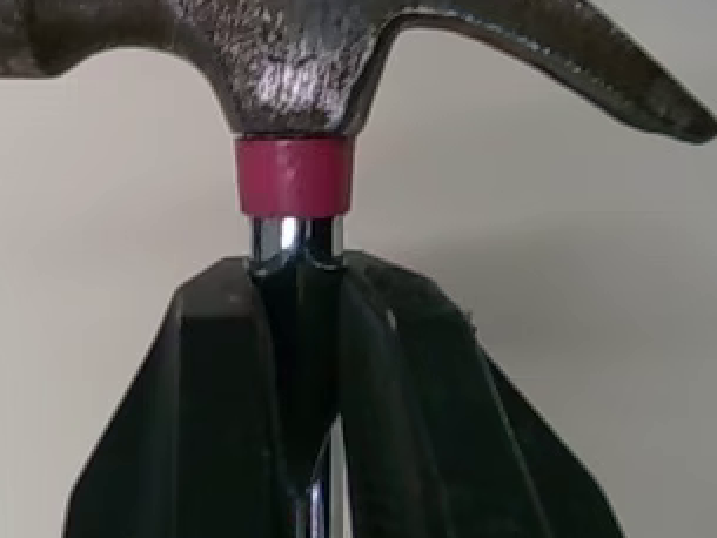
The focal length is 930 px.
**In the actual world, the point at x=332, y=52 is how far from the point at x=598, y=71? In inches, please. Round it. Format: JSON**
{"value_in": 1}

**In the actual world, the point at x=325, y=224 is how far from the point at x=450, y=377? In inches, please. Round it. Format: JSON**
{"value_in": 1}

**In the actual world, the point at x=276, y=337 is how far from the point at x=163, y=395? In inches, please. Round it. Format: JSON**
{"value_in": 1}

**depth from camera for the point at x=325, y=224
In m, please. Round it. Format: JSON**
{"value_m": 0.10}

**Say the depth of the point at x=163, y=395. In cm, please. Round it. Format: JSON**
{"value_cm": 8}

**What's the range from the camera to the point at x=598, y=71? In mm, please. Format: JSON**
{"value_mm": 91}

